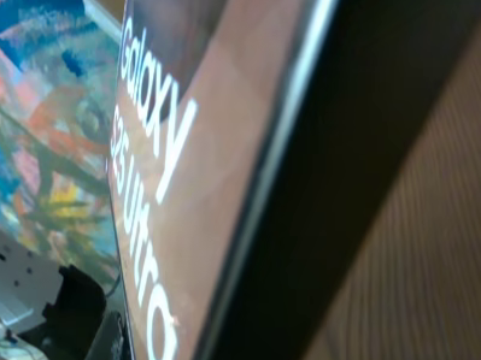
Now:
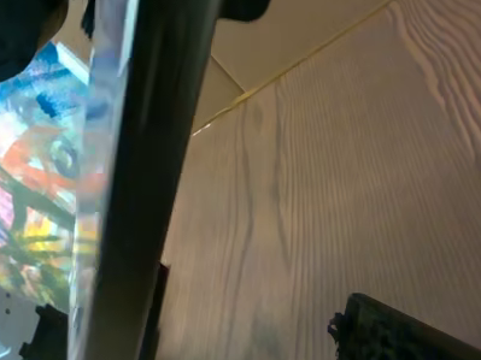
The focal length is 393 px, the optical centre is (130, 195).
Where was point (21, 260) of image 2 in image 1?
[47, 226]
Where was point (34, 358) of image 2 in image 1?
[57, 321]
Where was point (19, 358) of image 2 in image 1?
[43, 319]
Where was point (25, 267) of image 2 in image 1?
[52, 234]
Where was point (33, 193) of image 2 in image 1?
[59, 157]
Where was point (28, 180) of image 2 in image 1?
[53, 143]
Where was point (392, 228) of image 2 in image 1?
[470, 186]
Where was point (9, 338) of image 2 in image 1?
[31, 299]
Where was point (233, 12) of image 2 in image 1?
moved
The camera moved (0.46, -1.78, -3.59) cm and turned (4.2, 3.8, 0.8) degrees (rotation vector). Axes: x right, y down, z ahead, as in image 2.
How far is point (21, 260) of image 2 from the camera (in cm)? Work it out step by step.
Same point in image 1: (47, 226)
Lens distortion: small
Corrected for the turn = (47, 226) rotated by (-4.2, -3.8, -0.8) degrees = (19, 257)
Disparity in y = 257 - 260 = -3 px, too small to triangulate
Depth: about 144.6 cm
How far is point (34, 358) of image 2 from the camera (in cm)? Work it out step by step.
Same point in image 1: (57, 321)
Lens distortion: small
Corrected for the turn = (57, 321) rotated by (-4.2, -3.8, -0.8) degrees = (29, 357)
Disparity in x = 29 - 34 = -5 px, too small to triangulate
Depth: about 39.2 cm
